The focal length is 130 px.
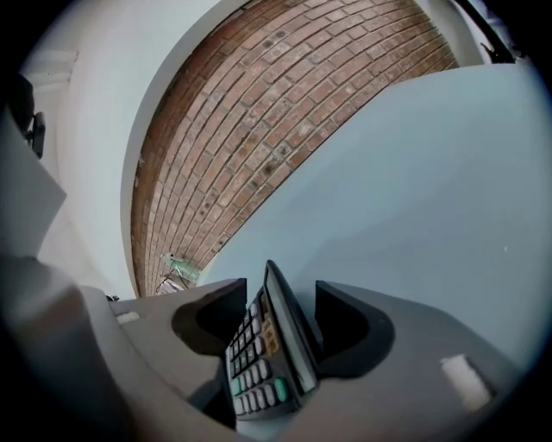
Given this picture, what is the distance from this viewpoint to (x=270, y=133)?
44.4cm

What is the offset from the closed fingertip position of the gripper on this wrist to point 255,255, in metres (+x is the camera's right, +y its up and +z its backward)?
(-0.060, -0.057, -0.264)

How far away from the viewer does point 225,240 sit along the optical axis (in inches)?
28.12

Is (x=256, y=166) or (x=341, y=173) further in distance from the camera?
(x=256, y=166)

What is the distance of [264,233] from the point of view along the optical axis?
0.409m

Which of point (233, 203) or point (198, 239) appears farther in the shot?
point (198, 239)

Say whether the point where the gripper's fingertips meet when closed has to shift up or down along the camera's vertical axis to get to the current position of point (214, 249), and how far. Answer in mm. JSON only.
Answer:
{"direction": "down", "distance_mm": 144}

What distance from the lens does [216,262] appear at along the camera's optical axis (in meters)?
0.665

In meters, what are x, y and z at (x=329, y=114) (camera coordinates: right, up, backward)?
(0.188, 0.386, -0.397)

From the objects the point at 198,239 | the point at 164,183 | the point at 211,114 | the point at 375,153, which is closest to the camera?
the point at 375,153

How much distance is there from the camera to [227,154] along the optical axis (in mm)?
486

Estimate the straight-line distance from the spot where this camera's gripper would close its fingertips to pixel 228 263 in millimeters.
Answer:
469

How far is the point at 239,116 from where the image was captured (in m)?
0.413

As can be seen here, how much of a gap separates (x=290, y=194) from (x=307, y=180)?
73mm

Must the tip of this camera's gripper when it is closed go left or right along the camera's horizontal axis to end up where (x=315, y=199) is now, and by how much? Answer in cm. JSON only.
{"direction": "right", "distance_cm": 9.2}

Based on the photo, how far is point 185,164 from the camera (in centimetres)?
50.1

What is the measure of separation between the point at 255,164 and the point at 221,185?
185mm

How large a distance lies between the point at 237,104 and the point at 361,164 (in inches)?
18.86

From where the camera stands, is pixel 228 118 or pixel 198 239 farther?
pixel 198 239

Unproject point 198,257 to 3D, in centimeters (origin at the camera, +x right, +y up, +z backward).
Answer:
(-55.8, -28.0, -80.9)

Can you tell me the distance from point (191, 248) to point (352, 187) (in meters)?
0.934

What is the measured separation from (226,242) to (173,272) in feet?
1.321

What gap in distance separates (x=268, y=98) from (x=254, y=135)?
146mm

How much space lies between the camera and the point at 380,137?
21.6 centimetres

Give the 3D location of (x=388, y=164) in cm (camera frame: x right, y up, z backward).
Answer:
(18.4, 8.9, -17.2)

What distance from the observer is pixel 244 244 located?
48.8 centimetres

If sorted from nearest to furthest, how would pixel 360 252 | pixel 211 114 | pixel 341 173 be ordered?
pixel 360 252 → pixel 341 173 → pixel 211 114
